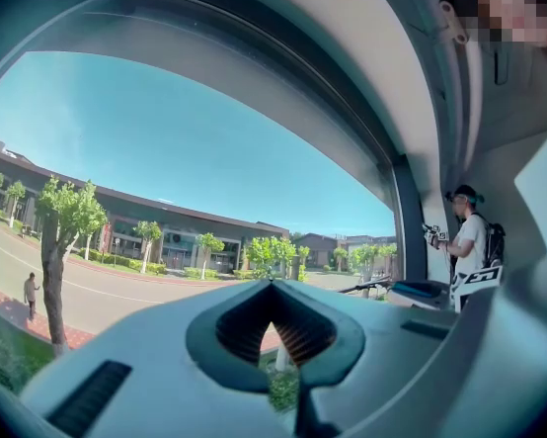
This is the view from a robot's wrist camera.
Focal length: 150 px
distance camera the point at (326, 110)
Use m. 0.581m
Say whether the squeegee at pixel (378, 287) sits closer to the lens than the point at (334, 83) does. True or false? True
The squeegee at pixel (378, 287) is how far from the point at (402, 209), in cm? 90.2cm
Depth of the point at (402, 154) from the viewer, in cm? 81.5cm
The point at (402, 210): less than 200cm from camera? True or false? True
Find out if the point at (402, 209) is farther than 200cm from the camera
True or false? False
